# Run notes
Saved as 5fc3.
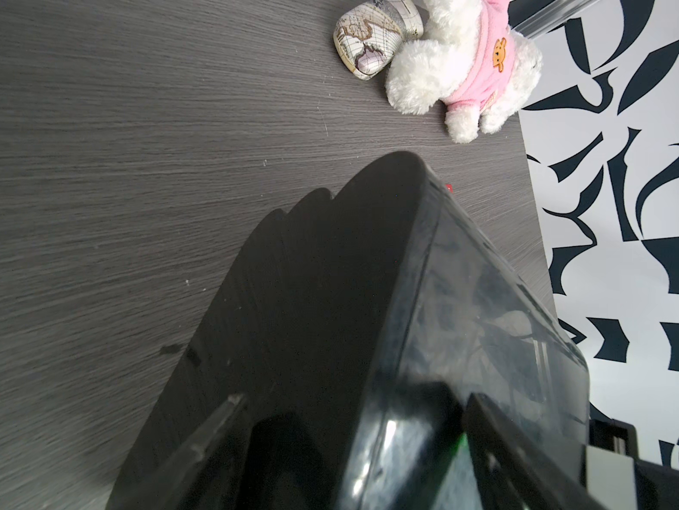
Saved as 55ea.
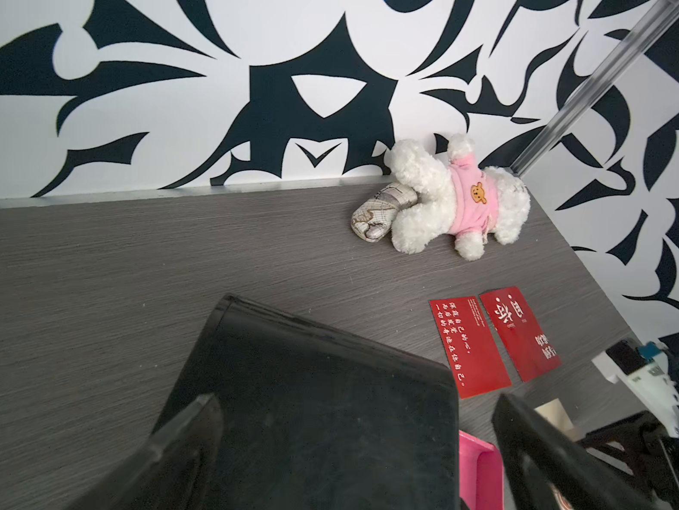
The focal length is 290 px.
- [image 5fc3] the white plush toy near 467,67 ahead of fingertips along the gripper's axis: 0.374 m
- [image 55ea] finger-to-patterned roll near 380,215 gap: 0.429 m
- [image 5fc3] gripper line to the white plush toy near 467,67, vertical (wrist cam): 0.115 m up
